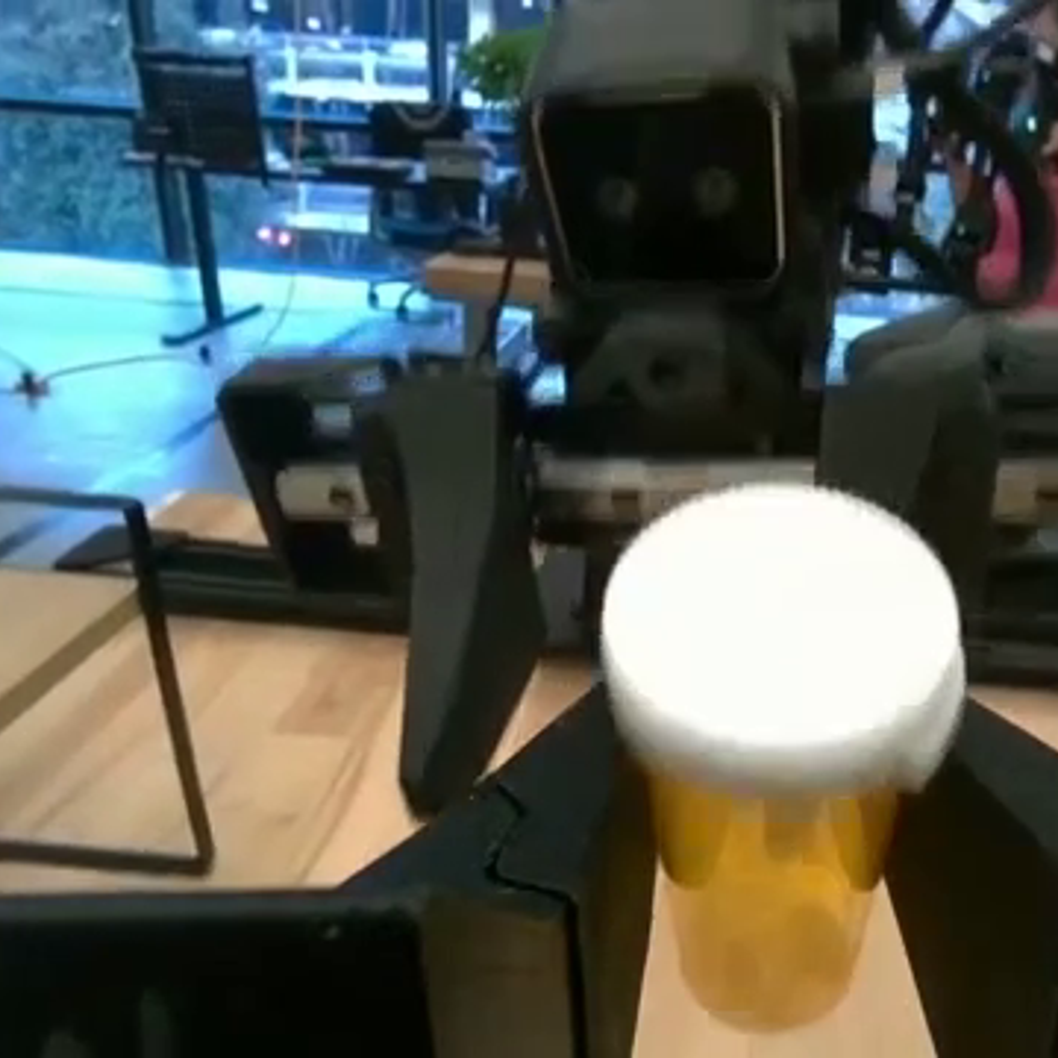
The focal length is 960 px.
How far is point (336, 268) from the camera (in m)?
3.97
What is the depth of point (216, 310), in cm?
394.9
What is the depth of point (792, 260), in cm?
18.2
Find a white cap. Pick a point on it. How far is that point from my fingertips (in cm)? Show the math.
Where the fingertips would meet: pixel (759, 704), depth ≈ 11.0 cm
White cap: pixel (783, 621), depth ≈ 6.6 cm
Forward = object depth - fingertip depth = 6.6 - 11.0 = -4.4 cm
Right of the fingertips ≈ -0.2 cm
Down from the fingertips ≈ -1.3 cm
Total distance = √(forward² + right² + down²) = √((-4.4)² + (-0.2)² + (-1.3)²) = 4.6 cm
